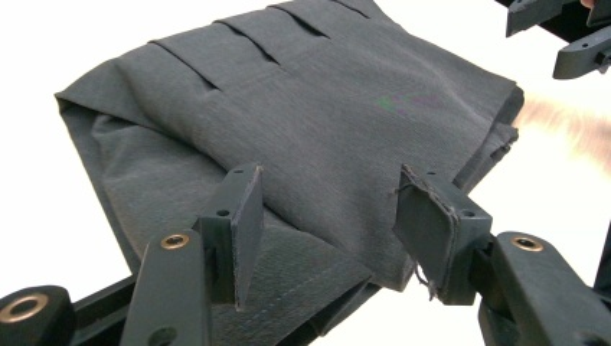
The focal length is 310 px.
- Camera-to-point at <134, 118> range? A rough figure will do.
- about 18 cm
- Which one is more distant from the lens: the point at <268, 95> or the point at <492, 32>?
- the point at <492, 32>
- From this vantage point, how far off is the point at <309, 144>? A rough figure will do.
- about 18 cm
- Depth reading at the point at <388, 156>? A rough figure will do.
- about 19 cm
